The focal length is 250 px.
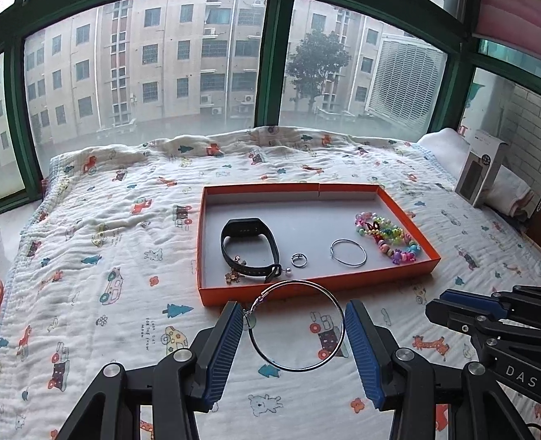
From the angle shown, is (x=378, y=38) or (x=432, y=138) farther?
(x=432, y=138)

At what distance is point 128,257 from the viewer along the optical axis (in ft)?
0.956

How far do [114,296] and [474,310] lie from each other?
337 millimetres

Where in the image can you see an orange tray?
(335, 281)

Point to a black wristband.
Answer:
(248,245)

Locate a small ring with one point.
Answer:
[299,260]

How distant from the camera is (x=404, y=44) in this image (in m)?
0.523

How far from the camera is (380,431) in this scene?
0.141 meters

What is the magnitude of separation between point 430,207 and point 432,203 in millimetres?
21

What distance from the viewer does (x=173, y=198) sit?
1.273 ft

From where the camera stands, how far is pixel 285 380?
186mm

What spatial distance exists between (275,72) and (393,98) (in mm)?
387

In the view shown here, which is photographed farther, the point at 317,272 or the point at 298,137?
the point at 298,137

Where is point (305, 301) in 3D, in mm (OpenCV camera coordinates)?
(36, 86, 257)

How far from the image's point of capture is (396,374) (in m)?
0.064

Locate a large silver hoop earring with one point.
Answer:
(295, 326)

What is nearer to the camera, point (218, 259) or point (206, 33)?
point (218, 259)

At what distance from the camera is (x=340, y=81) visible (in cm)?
56.4

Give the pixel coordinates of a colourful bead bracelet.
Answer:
[388, 239]

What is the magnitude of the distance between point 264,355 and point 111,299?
182 millimetres

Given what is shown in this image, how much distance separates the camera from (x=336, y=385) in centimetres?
18.1

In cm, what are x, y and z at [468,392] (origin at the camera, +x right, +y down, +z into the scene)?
(5.9, 5.1, 4.5)
